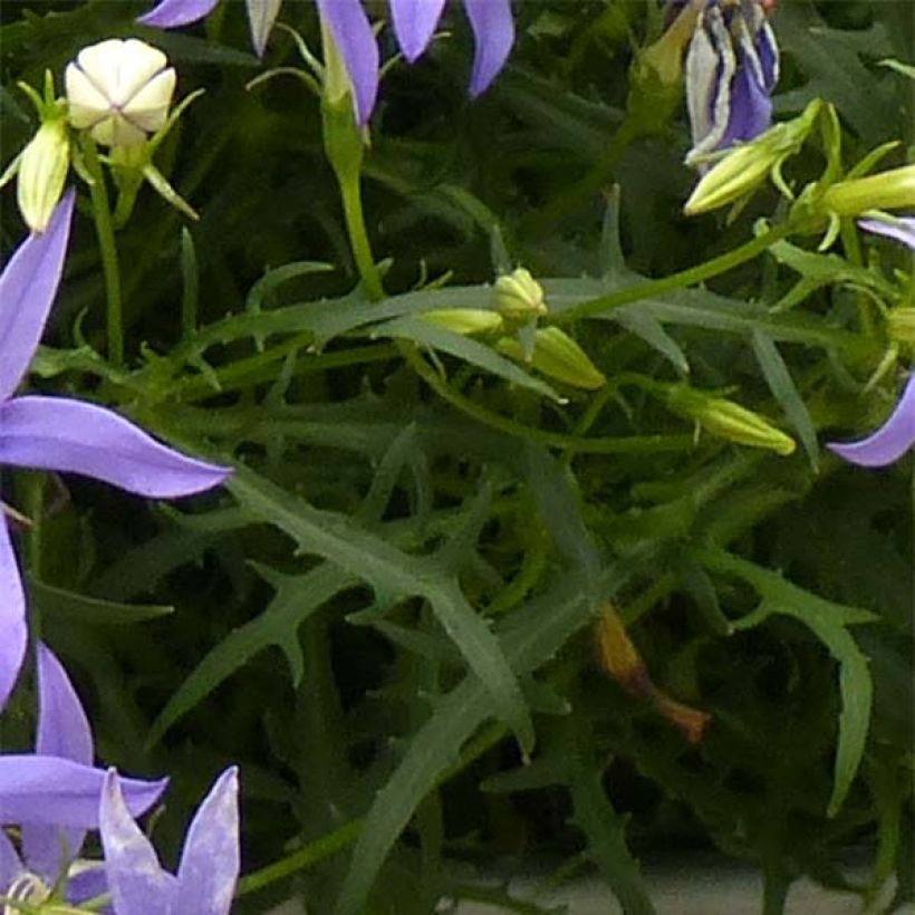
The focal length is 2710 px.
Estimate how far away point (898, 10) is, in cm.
25.6
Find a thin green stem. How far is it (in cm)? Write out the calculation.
Location: (539, 432)
Edges: (401, 354), (689, 448)
Size in the image = √((689 - 401)² + (448 - 354)²) = 303 px
True size ≈ 2.6 cm
Distance = focal length · true size / size in the image = 2710 · 2.6 / 303 = 23.3 cm
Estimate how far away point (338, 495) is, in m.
0.250
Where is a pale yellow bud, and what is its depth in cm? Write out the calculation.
Location: (729, 420)
Edges: (666, 392), (795, 449)
Size in the image = √((795 - 666)² + (449 - 392)²) = 141 px
True size ≈ 1.1 cm
Distance = focal length · true size / size in the image = 2710 · 1.1 / 141 = 21.1 cm
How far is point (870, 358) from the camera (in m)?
0.223
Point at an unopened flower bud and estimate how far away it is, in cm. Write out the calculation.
Location: (752, 164)
Edges: (686, 213), (821, 105)
Size in the image = √((821 - 686)² + (213 - 105)²) = 173 px
True size ≈ 1.3 cm
Distance = focal length · true size / size in the image = 2710 · 1.3 / 173 = 20.4 cm
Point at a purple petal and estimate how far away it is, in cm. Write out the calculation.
Location: (63, 745)
Edges: (49, 649), (51, 882)
Size in the image = √((51 - 49)² + (882 - 649)²) = 233 px
True size ≈ 1.7 cm
Distance = focal length · true size / size in the image = 2710 · 1.7 / 233 = 19.8 cm
